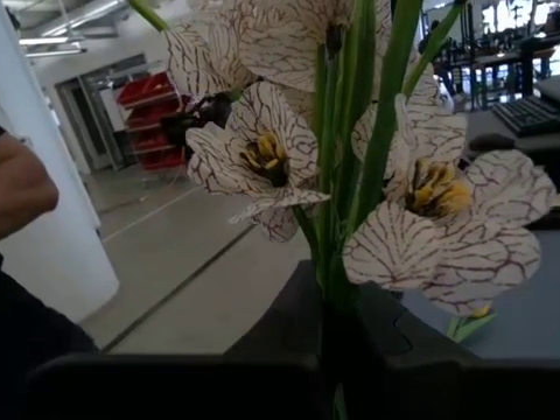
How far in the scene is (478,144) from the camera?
3.574 feet

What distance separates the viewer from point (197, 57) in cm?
9.9

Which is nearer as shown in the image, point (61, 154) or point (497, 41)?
point (61, 154)

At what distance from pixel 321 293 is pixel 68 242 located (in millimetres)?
2869

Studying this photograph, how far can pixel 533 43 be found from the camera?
3137 millimetres

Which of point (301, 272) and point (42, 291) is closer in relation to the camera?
point (301, 272)

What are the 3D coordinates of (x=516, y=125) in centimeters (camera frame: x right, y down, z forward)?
(70.9, -25.4, 111.2)

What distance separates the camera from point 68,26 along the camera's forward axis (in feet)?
16.180

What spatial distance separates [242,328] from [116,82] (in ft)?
14.579

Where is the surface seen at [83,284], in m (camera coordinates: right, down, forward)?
(-1.366, 0.516, 2.667)

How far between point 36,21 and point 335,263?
20.161ft

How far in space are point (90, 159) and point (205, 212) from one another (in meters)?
2.472

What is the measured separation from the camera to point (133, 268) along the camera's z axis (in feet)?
10.422

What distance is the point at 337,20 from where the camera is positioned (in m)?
0.086

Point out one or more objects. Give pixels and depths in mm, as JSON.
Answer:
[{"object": "blossoms", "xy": [264, 152], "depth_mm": 92}]

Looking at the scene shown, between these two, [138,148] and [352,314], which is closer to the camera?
[352,314]

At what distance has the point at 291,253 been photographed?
107.69 inches

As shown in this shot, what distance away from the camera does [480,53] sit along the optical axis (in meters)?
3.579
